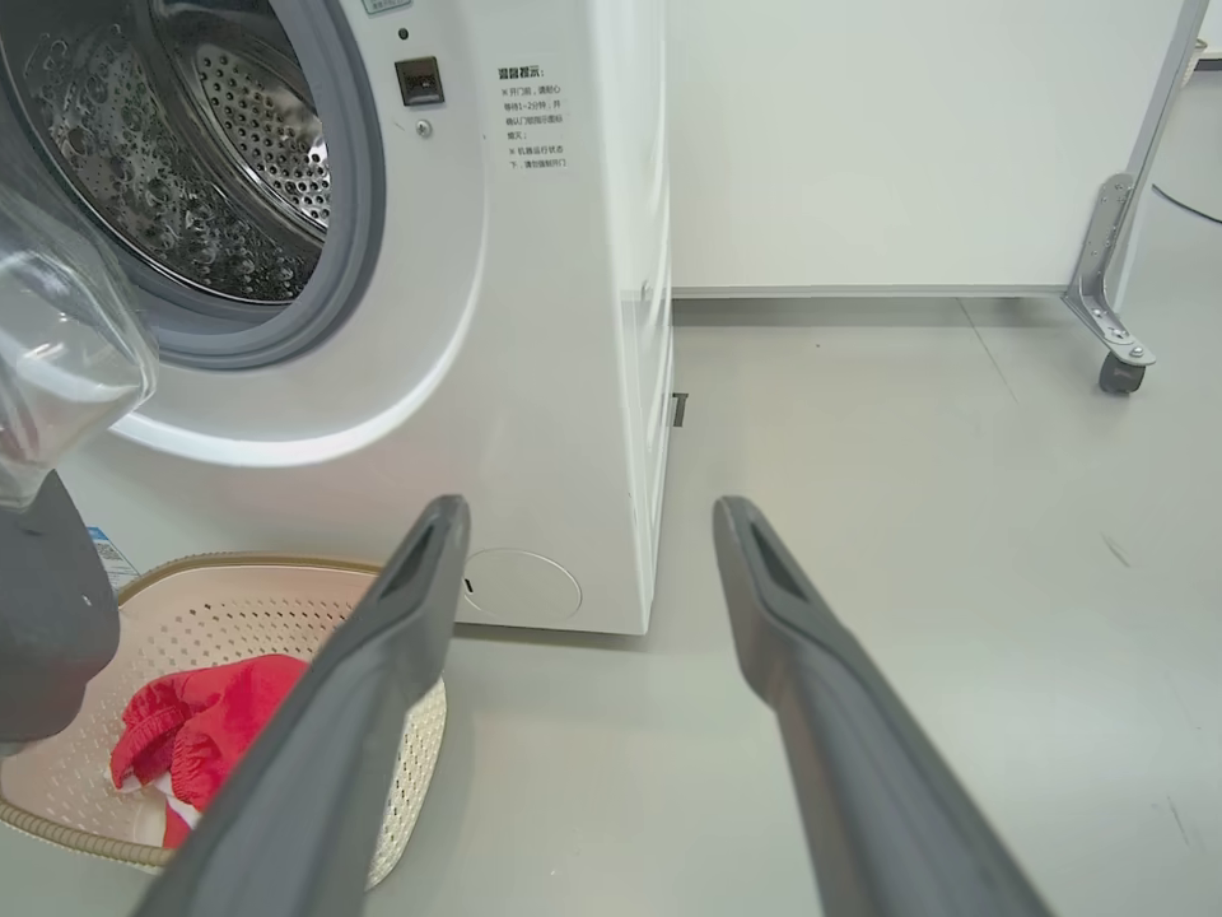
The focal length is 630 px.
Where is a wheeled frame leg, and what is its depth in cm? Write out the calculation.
Position in the image: (1129, 358)
Edge pixels: (1095, 204), (1116, 393)
Span in pixels = √((1116 − 1095)² + (393 − 204)²) = 190 px
True span ≈ 23.8 cm
Distance from the camera = focal length × true span / span in pixels = 630 × 23.8 / 190 = 78.9 cm
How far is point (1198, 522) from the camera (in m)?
0.593
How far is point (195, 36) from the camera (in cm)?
63.4
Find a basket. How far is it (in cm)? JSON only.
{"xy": [218, 609], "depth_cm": 52.8}
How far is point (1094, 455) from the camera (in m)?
0.684
